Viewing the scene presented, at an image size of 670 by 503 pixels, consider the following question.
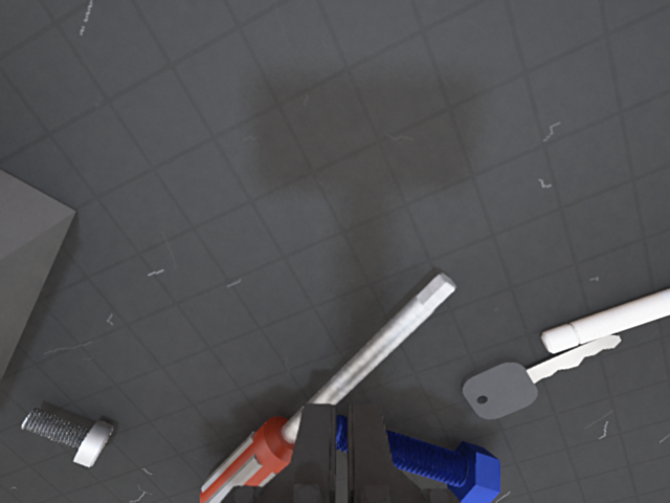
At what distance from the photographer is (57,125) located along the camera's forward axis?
4.64 inches

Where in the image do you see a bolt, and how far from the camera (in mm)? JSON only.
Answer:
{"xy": [442, 464], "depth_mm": 156}

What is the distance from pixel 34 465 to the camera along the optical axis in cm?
17.9

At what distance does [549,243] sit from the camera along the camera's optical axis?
0.431 ft

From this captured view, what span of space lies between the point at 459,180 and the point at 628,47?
0.051 meters

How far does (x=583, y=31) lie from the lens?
10.6 centimetres

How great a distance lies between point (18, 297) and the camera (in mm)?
124

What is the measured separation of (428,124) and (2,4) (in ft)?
0.361

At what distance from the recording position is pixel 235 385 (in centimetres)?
15.8

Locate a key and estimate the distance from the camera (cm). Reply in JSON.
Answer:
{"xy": [519, 380], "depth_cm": 15.2}

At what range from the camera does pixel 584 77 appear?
0.111 m

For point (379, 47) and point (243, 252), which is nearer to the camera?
point (379, 47)

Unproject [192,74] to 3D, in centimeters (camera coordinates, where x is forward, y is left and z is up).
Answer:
(11.2, 3.7, 4.6)

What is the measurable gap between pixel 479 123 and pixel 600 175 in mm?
39

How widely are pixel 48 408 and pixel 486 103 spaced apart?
18.6 centimetres

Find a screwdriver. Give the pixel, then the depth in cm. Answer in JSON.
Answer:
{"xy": [282, 432], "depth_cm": 15.3}

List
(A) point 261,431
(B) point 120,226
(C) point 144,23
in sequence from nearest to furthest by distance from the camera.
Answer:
(C) point 144,23 → (B) point 120,226 → (A) point 261,431

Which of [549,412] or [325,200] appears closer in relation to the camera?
[325,200]

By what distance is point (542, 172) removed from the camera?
0.122 metres

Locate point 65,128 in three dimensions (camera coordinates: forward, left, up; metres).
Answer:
(0.118, 0.074, 0.034)
